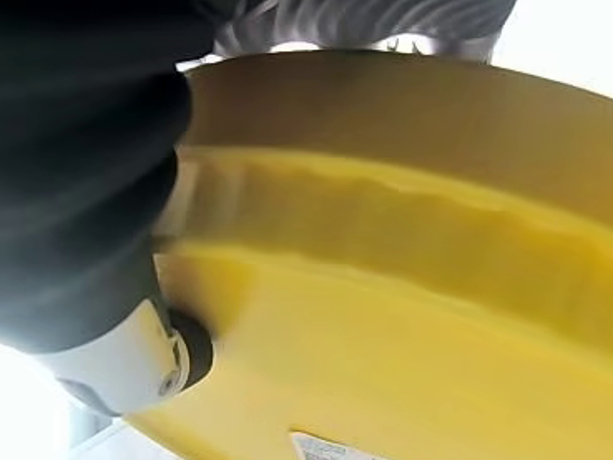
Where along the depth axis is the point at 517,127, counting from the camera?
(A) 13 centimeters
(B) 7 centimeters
B
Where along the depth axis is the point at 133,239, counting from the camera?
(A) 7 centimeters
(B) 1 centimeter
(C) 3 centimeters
A
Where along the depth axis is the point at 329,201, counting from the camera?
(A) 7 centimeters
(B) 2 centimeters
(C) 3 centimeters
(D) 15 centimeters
A
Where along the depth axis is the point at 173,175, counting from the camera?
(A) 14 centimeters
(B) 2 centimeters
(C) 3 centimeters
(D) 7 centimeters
D
